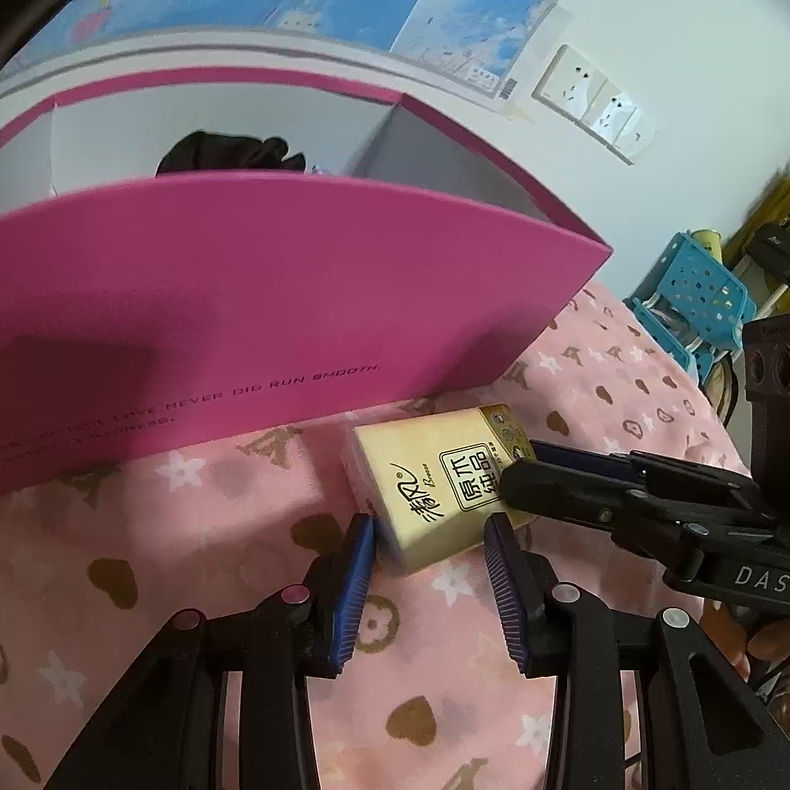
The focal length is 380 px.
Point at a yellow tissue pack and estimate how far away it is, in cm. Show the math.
Location: (434, 480)
Endpoints: (421, 417), (474, 546)
Size in the image = sqrt((474 - 421)^2 + (546 - 417)^2) = 139 px
Physical size ≈ 4.9 cm
Distance = focal length * physical size / size in the image = 380 * 4.9 / 139 = 13.4 cm
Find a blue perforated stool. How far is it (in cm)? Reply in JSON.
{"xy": [698, 298], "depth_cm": 65.8}
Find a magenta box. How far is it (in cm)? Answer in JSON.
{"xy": [217, 316], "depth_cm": 8.6}
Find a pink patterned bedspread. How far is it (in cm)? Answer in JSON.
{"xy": [186, 547], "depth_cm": 10.5}
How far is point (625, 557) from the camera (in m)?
0.182
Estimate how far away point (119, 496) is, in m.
0.101
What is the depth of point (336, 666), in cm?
6.4
